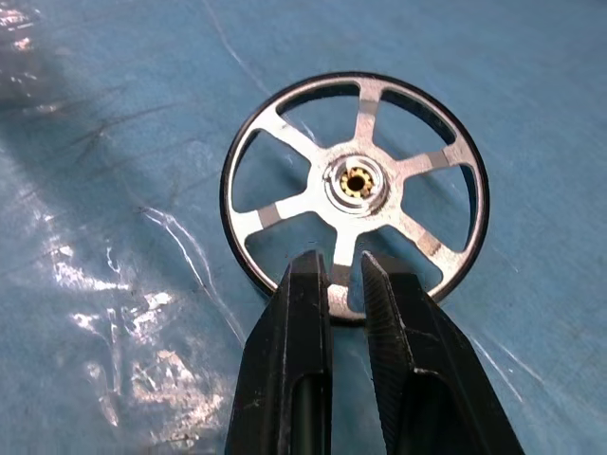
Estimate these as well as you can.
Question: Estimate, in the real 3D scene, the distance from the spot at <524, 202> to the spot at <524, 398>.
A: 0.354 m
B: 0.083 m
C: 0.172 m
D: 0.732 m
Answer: B

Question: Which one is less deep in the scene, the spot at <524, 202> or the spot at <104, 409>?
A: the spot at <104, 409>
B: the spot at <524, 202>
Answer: A

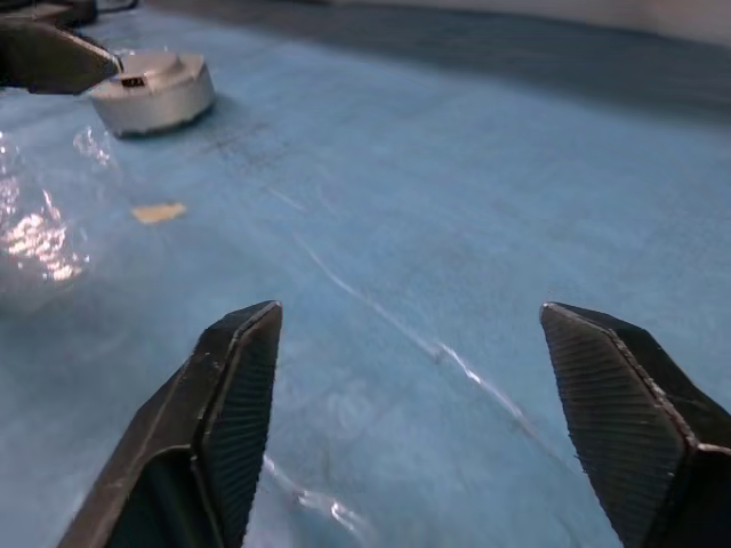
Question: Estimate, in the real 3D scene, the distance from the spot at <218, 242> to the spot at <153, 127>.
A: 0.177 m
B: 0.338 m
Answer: A

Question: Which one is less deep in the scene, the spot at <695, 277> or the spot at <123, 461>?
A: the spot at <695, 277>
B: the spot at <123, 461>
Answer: B

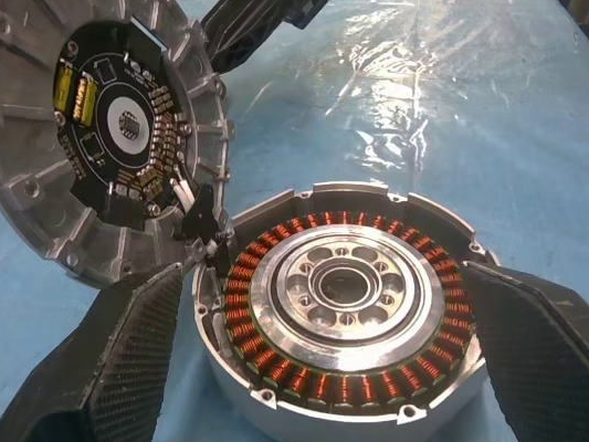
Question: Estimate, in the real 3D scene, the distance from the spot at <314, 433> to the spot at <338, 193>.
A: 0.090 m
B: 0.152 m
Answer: A

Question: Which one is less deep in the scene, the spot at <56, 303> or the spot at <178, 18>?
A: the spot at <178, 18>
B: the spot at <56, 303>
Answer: A

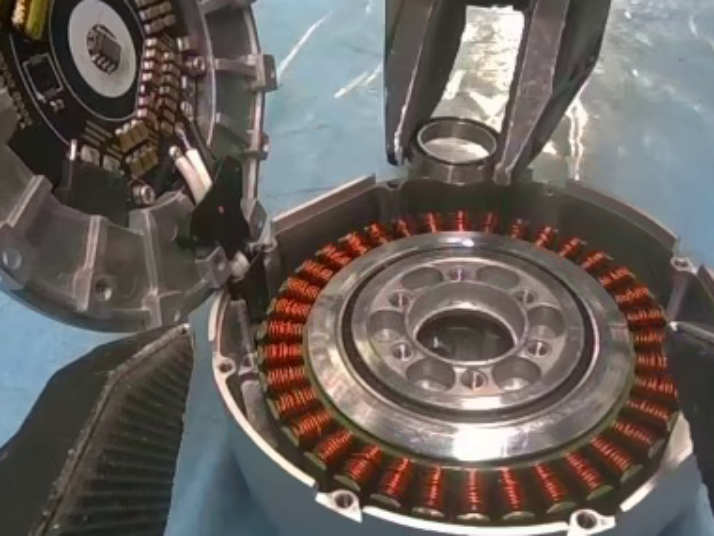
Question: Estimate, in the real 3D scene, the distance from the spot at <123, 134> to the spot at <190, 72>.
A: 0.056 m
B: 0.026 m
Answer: B

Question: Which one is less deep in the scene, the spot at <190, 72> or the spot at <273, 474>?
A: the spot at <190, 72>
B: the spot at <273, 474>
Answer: B

